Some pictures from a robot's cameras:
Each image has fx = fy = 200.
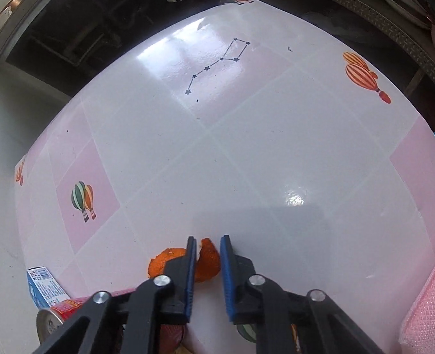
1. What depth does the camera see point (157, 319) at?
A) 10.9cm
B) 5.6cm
B
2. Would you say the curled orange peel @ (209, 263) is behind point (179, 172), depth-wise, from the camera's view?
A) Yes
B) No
B
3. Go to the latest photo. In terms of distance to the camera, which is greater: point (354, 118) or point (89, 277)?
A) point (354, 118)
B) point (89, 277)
B
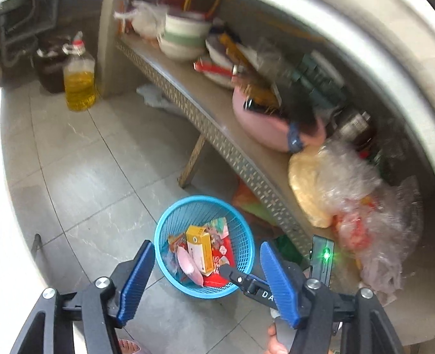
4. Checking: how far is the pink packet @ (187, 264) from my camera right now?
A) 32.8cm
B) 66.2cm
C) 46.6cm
C
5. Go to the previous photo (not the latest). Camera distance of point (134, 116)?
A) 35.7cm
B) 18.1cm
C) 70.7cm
B
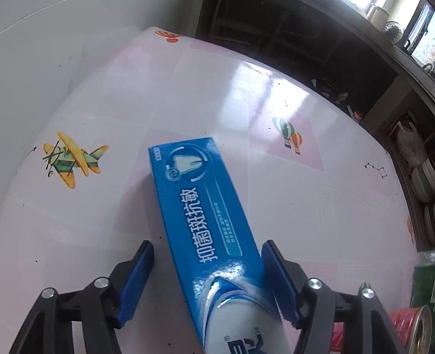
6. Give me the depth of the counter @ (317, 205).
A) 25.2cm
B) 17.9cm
B
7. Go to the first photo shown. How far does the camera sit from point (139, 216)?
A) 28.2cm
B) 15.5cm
B
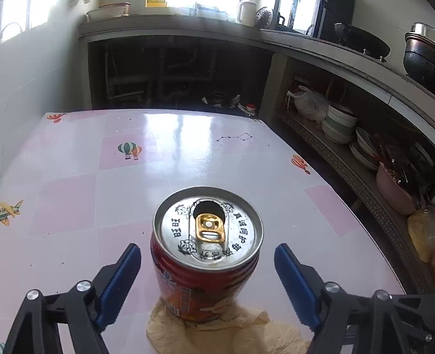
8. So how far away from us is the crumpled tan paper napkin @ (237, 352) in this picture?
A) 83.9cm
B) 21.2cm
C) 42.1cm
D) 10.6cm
D
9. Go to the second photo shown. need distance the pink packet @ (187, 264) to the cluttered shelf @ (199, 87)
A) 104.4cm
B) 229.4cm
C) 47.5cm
C
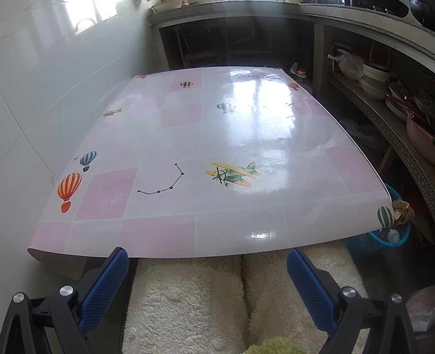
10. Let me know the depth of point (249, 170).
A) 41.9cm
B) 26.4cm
B
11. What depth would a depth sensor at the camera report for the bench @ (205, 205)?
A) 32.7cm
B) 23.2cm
B
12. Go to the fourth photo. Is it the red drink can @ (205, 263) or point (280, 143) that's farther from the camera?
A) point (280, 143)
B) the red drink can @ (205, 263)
A
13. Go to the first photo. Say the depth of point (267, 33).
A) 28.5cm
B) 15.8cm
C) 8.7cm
B
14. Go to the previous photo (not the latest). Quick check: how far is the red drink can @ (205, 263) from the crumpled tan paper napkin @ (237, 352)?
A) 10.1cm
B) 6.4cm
A
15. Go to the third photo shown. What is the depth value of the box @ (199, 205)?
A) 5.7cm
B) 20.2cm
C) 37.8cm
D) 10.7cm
D
